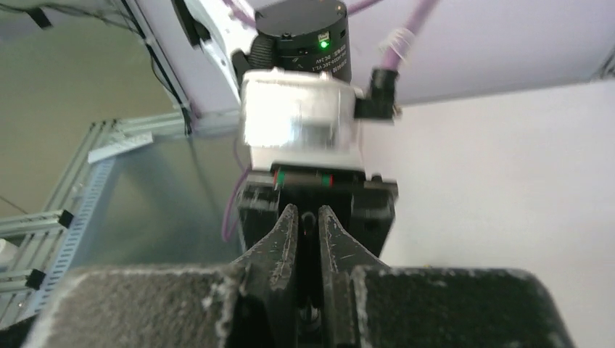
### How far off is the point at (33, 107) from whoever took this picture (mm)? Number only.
1320

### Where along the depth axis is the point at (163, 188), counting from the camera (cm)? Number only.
64.6

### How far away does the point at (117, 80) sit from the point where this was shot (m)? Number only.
1.047

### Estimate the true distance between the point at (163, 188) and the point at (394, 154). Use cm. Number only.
47.8

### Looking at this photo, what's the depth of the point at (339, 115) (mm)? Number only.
109

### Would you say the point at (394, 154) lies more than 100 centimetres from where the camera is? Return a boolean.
False

